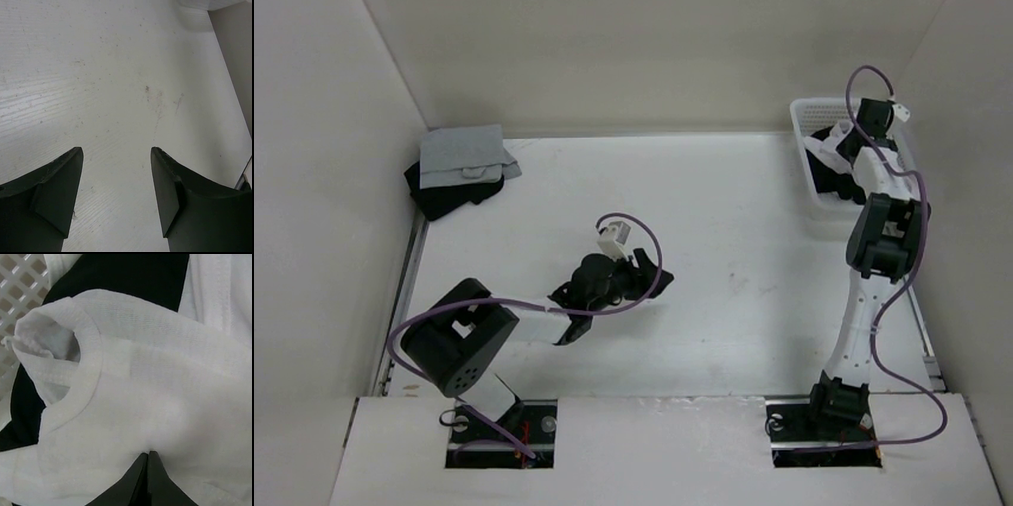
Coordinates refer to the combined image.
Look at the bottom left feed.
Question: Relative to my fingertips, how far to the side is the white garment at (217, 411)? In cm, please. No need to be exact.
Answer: 3 cm to the right

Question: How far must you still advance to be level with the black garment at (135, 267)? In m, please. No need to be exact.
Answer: 0.07 m

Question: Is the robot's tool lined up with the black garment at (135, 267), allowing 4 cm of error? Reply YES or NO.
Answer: NO

